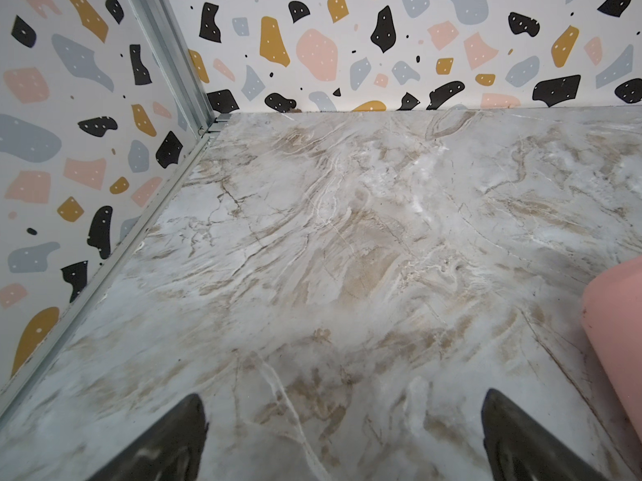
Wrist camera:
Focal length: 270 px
Q: Please determine how far apart pixel (93, 244) and pixel (451, 160) are. Report lengths in centimetres. Tell me briefly.
A: About 40.9 cm.
Q: is pixel (441, 208) more distant from the lens than pixel (93, 244)
A: No.
Q: What distance is pixel (129, 54) from the camera at, in centimetres? Tell me briefly.
A: Close to 37.2 cm.
Q: Tell me how far into the scene pixel (384, 342) sits, measured from the camera. Report lengths in centimetres. Answer in a sentence.
A: That's 18.0 cm.
